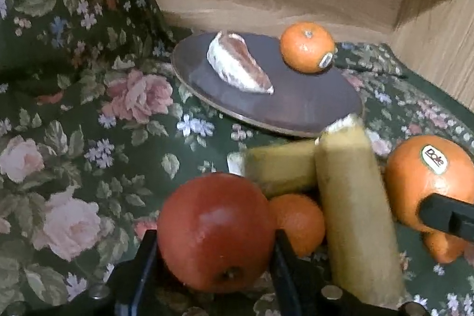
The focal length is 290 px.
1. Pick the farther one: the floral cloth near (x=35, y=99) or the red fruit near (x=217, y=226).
I think the floral cloth.
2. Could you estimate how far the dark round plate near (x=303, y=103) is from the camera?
26.1 cm from the camera.
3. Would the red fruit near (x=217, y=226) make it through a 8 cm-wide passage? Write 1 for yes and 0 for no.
1
